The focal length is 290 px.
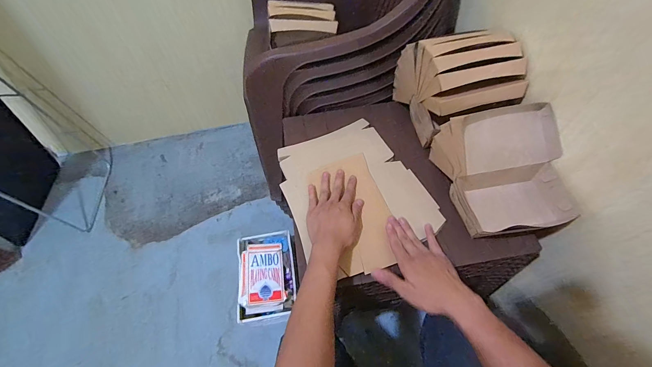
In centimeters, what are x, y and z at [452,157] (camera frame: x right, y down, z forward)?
(23.7, -4.8, 53.9)

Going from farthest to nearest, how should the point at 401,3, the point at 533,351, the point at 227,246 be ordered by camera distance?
the point at 227,246, the point at 401,3, the point at 533,351

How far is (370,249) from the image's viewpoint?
52.8 cm

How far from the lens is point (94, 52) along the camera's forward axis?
122.6 cm

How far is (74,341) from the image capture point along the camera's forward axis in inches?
41.86

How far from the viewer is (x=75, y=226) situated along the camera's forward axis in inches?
50.44

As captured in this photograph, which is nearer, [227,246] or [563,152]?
[563,152]

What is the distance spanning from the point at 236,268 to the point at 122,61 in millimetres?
1056

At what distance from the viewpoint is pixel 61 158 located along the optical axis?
1.41 meters

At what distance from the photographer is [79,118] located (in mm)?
1397

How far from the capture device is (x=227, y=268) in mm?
1128

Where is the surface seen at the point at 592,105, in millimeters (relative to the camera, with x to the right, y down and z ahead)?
(439, -129, 475)

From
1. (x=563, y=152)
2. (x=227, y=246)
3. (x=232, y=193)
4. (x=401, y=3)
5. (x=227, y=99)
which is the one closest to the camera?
(x=563, y=152)

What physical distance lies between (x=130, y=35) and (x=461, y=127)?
1.36 meters

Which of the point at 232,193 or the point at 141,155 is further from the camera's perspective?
the point at 141,155

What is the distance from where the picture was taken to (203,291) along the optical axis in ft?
3.65

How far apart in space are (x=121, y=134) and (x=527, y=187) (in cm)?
175.8

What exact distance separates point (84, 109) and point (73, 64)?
22.6 centimetres

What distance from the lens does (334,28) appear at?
78.0 centimetres

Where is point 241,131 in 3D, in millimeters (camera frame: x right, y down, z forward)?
(-455, -280, 1556)

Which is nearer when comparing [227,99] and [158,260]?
[158,260]

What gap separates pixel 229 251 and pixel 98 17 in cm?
104.1

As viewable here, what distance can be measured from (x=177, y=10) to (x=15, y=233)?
115.6cm
